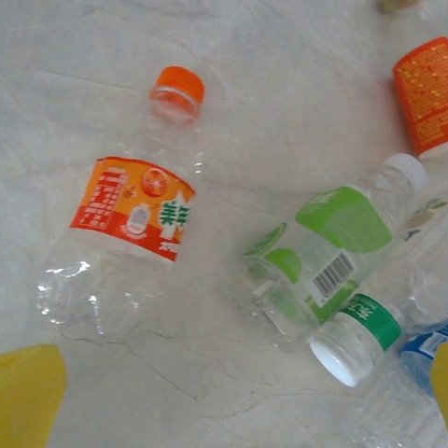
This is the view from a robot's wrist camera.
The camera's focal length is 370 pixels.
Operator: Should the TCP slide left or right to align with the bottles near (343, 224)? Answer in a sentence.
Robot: Aligning the TCP with the bottles near (343, 224) requires a shift to the right.
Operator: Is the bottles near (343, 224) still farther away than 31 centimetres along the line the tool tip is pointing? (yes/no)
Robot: No.
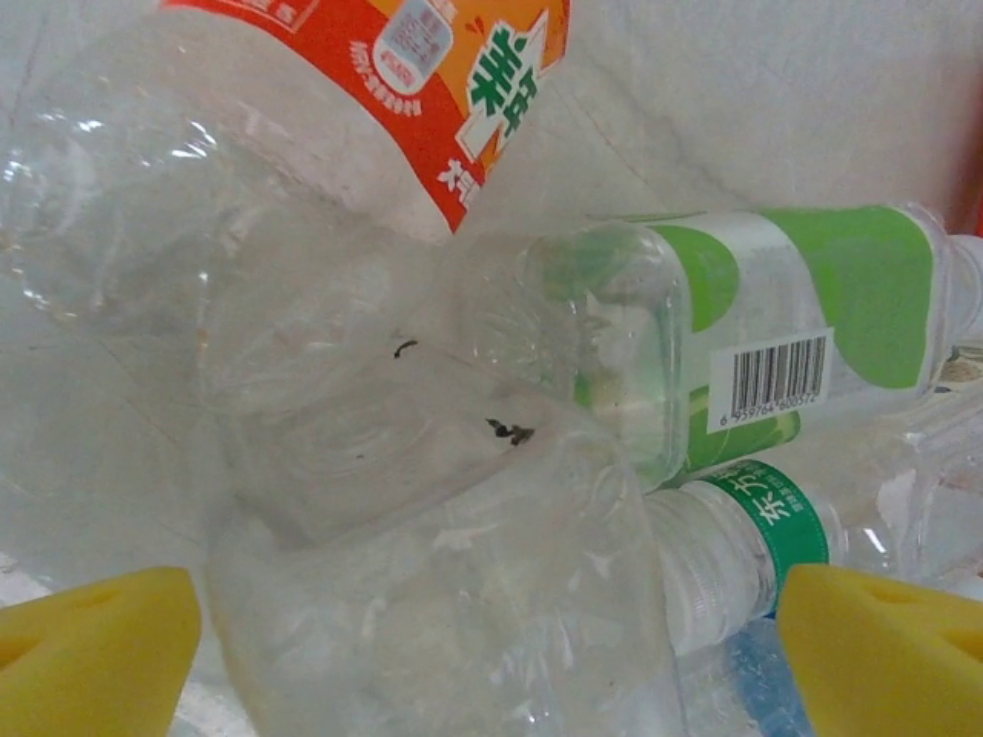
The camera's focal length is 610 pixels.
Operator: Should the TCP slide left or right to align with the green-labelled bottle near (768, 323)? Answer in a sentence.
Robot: Aligning the TCP with the green-labelled bottle near (768, 323) requires a shift to the right.
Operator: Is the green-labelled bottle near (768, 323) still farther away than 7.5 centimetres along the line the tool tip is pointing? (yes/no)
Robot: No.
